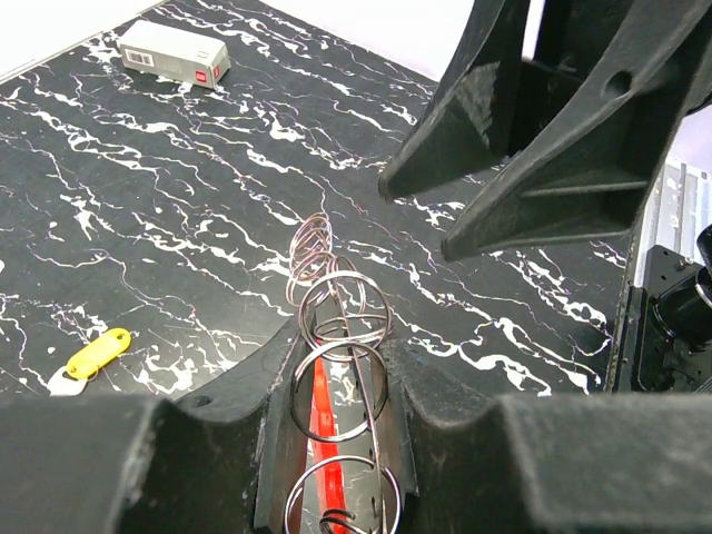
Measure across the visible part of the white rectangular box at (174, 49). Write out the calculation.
Real size ≈ 6.1 cm
Edge pixels: (168, 77), (180, 29)
Apparent size = sqrt((180 - 168)^2 + (77 - 29)^2) = 49 px
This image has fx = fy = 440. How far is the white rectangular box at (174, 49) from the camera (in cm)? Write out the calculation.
Distance = focal length * real size / apparent size = 440 * 6.1 / 49 = 54.8 cm
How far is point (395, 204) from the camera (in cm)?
47.5
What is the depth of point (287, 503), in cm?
9.0
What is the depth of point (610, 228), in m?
0.18
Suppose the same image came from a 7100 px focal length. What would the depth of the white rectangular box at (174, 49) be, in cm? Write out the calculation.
Distance = focal length * real size / apparent size = 7100 * 6.1 / 49 = 883.9 cm
